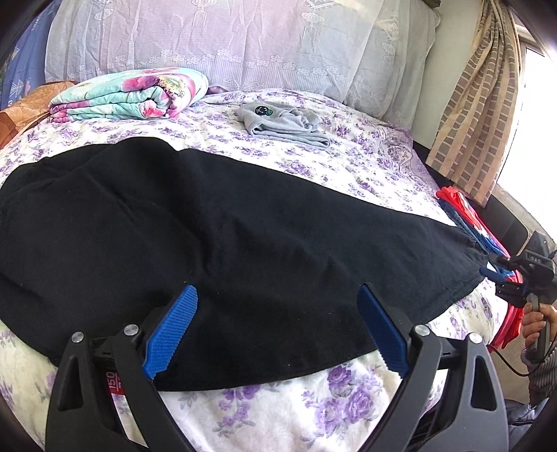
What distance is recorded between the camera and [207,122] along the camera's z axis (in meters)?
0.462

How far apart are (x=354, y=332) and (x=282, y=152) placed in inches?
14.88

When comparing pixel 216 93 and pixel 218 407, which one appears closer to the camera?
pixel 218 407

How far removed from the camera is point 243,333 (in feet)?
0.355

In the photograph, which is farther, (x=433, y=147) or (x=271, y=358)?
(x=433, y=147)

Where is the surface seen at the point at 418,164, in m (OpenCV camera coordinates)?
(0.621, -0.279, 0.755)

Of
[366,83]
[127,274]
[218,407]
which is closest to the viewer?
[218,407]

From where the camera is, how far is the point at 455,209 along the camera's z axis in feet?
1.618

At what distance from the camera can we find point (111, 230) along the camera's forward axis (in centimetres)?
11.0

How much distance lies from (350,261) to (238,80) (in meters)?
0.855

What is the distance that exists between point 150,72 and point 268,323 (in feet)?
2.433

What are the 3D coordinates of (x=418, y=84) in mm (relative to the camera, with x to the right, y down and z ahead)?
(784, -790, 776)

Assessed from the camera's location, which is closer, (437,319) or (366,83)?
(437,319)

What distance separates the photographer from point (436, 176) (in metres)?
0.714

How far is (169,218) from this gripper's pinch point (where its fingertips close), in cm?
8.4

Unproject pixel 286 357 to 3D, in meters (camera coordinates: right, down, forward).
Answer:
(0.005, 0.073, 0.104)

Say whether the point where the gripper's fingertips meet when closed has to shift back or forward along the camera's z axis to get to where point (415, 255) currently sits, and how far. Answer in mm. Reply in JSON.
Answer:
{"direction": "forward", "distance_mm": 80}

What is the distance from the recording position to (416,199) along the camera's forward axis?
496 mm

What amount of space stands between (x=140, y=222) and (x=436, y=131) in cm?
124.8

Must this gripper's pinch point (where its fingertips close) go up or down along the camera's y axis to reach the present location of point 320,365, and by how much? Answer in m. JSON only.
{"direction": "down", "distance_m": 0.046}

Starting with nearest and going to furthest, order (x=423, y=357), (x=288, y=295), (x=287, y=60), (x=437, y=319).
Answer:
1. (x=423, y=357)
2. (x=288, y=295)
3. (x=437, y=319)
4. (x=287, y=60)

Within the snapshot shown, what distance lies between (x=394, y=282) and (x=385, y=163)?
712mm

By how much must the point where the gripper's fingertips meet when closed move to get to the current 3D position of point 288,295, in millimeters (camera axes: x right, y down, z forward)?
(8, 8, 1)

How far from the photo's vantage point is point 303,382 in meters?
0.101

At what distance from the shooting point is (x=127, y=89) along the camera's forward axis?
0.332m

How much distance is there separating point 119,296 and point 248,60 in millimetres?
903

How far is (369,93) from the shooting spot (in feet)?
2.545
